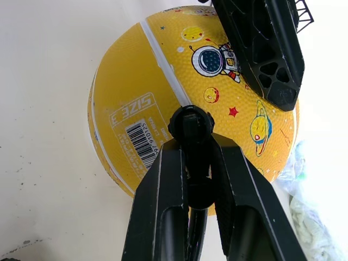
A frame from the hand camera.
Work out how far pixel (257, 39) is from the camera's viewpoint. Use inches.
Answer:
3.8 inches
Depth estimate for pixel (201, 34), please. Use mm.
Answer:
113 millimeters
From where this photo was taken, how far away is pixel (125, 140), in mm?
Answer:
113 millimeters
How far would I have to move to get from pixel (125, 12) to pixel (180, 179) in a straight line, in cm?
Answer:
28.7 centimeters
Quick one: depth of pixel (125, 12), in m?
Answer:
0.285 meters
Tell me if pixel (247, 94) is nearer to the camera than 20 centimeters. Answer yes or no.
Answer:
yes
